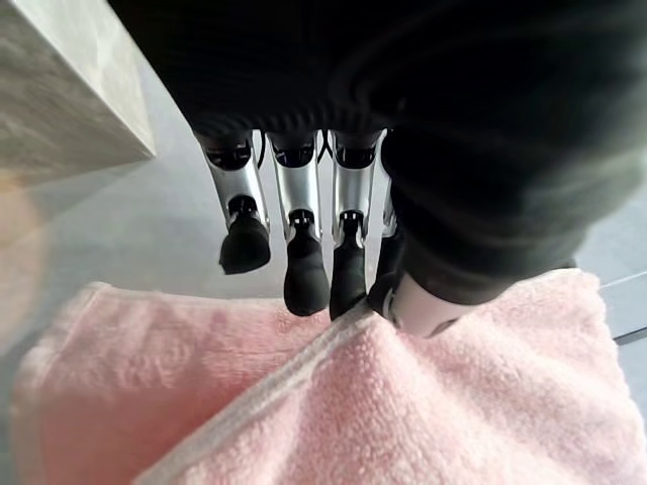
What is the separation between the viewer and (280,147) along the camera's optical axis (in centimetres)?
13.2

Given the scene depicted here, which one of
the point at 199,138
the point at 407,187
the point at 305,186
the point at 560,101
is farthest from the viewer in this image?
the point at 305,186

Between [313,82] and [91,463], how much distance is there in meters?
0.23

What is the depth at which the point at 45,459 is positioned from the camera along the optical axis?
6.91 inches

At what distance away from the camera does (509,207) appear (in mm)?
58

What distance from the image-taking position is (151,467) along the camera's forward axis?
0.564 ft

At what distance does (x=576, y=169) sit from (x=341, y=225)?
118 mm

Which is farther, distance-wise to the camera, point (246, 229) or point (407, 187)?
point (246, 229)

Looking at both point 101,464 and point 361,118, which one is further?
point 101,464

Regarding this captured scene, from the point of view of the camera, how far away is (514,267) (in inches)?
2.80

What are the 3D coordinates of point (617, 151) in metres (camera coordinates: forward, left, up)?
(0.045, -0.041, 0.016)

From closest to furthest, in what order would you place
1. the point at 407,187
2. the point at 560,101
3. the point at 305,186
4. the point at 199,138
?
the point at 560,101
the point at 407,187
the point at 199,138
the point at 305,186

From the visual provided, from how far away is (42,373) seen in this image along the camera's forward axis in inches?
7.42

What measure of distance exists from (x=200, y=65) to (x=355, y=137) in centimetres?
6.4

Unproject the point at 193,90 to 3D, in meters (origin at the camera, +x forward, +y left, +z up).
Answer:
(0.072, 0.031, 0.039)

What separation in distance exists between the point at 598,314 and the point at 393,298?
0.533 ft

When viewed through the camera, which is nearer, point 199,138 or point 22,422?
point 199,138

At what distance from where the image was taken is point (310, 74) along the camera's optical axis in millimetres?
63

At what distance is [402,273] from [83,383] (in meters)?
0.20

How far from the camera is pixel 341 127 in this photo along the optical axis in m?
0.08

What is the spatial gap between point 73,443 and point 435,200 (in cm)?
23.1

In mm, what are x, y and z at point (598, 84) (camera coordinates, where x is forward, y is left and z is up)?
(39, -33, 22)

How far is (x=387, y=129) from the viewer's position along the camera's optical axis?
7.1 cm
